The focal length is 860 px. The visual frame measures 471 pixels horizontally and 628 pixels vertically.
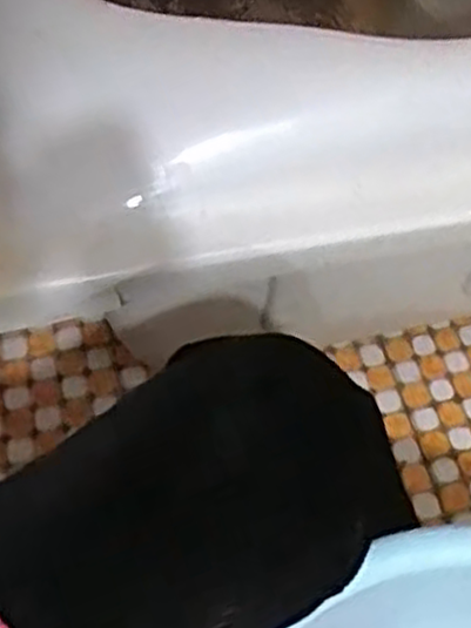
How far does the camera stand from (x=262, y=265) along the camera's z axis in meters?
0.571

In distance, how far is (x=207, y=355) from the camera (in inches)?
18.18

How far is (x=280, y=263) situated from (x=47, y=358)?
1.641 ft

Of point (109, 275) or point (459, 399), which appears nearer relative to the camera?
point (109, 275)

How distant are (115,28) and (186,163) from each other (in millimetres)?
112

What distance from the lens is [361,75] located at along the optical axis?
0.554 m

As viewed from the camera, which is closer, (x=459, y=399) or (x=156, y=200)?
(x=156, y=200)

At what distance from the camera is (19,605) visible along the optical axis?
393 mm

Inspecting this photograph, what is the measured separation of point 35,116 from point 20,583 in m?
0.309

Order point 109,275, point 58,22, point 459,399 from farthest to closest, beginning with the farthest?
1. point 459,399
2. point 58,22
3. point 109,275

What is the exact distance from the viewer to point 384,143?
555 millimetres

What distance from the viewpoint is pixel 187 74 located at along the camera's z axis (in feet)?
1.825

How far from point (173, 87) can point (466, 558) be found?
36.3cm

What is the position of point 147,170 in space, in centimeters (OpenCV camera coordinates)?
(-5.8, -9.4, 55.9)

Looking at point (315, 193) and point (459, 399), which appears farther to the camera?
point (459, 399)

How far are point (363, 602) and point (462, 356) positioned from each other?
0.475m

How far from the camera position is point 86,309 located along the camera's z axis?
550 mm

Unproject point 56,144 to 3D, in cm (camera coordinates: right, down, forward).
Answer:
(-11.8, -11.2, 56.3)

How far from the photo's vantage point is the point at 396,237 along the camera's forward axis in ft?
1.870

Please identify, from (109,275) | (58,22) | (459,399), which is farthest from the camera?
(459,399)

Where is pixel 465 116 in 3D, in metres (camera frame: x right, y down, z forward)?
(0.153, -0.131, 0.551)

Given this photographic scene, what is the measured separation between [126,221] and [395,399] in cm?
52.6

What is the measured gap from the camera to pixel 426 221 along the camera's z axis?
56.4cm
